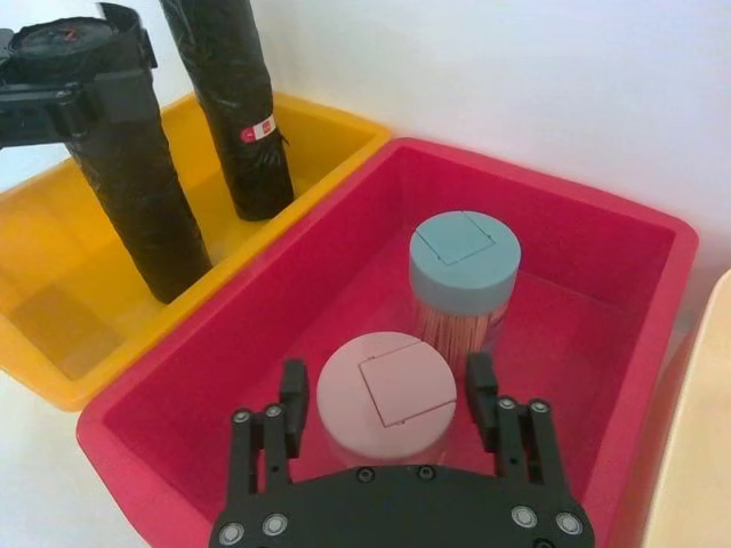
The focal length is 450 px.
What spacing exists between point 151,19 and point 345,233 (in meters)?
0.291

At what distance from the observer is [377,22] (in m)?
0.265

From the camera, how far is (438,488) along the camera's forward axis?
0.106m

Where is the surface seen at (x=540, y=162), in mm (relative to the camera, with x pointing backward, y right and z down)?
(-259, 100, -65)

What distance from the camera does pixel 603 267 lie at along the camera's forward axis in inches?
9.78

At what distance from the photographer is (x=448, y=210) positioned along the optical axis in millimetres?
288

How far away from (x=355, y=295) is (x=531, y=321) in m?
0.106

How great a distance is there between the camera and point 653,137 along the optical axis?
0.719 ft

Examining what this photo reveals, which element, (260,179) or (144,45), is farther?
(260,179)

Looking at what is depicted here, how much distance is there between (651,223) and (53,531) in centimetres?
32.4

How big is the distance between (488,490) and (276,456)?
0.202ft

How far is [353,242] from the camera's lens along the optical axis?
27.5 centimetres

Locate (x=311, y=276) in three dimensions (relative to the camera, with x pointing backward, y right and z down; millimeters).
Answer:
(-251, -31, 1)

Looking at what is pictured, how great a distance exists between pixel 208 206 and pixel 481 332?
0.798ft

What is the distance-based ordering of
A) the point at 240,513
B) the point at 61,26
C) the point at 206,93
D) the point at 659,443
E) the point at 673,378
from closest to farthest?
1. the point at 240,513
2. the point at 659,443
3. the point at 673,378
4. the point at 61,26
5. the point at 206,93

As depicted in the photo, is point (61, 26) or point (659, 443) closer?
point (659, 443)

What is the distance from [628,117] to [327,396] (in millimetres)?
198

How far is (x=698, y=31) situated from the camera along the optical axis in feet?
0.605

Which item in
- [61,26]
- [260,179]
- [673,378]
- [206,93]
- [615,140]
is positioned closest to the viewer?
[673,378]

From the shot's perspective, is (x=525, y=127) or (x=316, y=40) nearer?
(x=525, y=127)

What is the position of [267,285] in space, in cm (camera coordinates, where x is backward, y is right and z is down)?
(-22.3, -5.0, 0.6)

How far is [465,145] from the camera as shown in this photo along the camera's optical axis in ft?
0.919

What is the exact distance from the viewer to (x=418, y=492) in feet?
0.345
